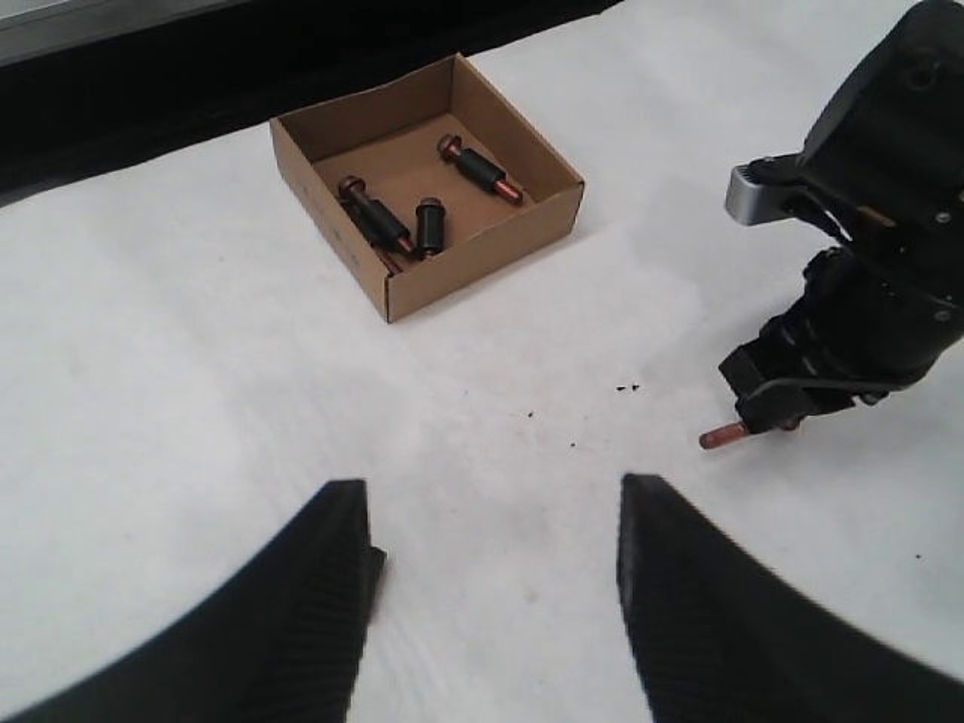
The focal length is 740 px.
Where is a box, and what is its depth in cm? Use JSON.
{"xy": [482, 243], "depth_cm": 45.2}
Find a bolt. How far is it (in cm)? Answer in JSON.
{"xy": [723, 437], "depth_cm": 41.6}
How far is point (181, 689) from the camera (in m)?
0.065
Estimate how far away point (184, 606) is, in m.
0.362
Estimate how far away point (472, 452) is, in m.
0.418
